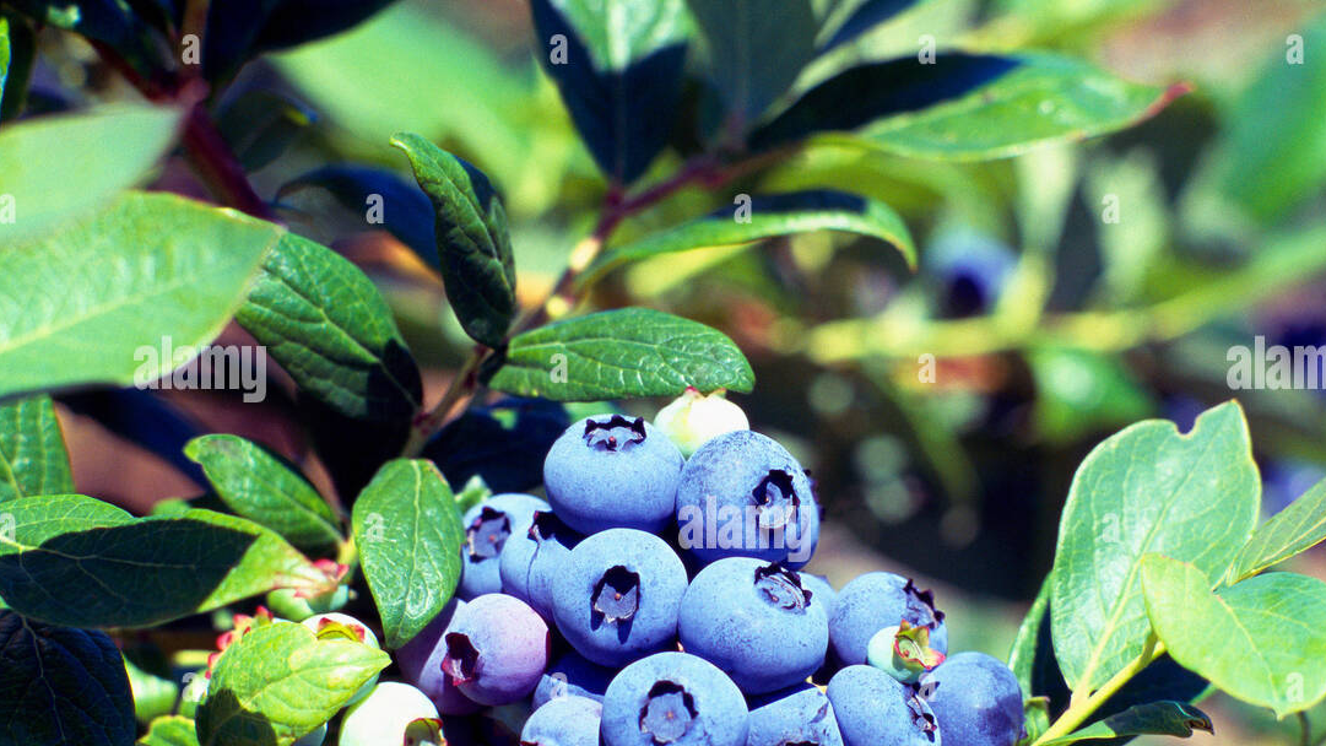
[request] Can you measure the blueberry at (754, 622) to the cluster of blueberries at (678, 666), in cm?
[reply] 0.9 cm
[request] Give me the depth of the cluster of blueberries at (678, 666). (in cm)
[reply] 17.0 cm
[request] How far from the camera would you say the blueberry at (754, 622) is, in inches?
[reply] 6.7 in
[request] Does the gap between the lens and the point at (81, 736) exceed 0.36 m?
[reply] No
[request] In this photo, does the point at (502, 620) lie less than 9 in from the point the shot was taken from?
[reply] Yes
